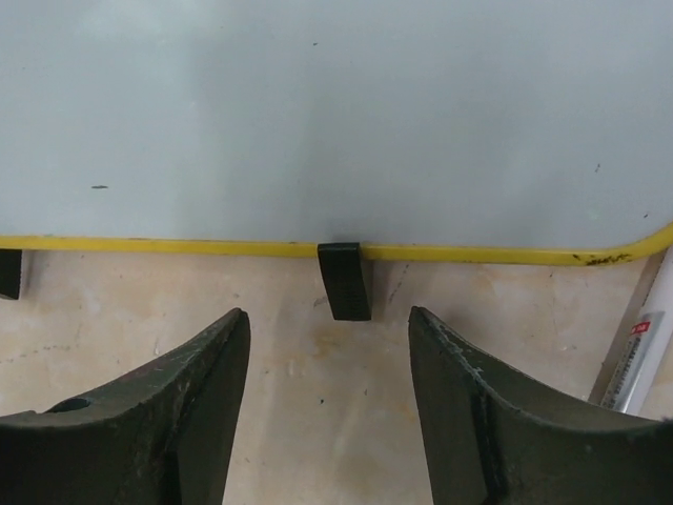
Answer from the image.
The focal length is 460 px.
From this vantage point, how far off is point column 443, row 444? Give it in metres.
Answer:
0.101
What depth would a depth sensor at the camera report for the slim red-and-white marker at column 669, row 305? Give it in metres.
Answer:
0.137
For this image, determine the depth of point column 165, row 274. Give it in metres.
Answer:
0.191
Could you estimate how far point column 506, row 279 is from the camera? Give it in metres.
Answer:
0.160
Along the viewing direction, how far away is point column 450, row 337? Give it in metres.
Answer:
0.117
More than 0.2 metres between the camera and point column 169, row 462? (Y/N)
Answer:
N
